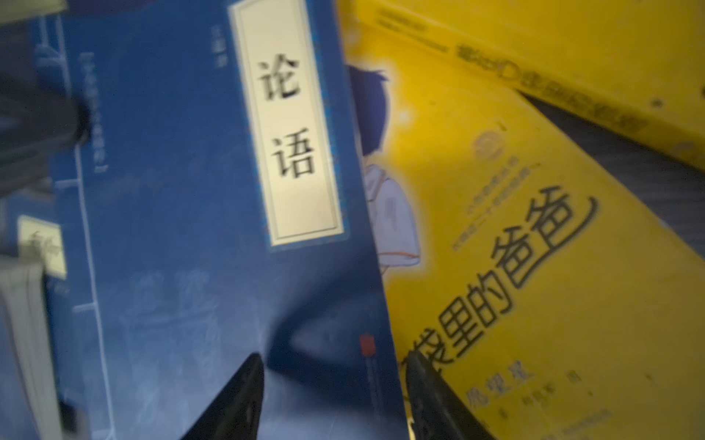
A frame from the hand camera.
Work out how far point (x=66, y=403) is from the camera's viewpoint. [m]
about 0.170 metres
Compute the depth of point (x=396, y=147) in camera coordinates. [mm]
about 96 millimetres
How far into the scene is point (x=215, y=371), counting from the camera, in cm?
about 10.2 centimetres
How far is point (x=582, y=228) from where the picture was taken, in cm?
about 7.9 centimetres
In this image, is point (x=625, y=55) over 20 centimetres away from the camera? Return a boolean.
false
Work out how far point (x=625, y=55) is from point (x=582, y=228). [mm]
about 48 millimetres
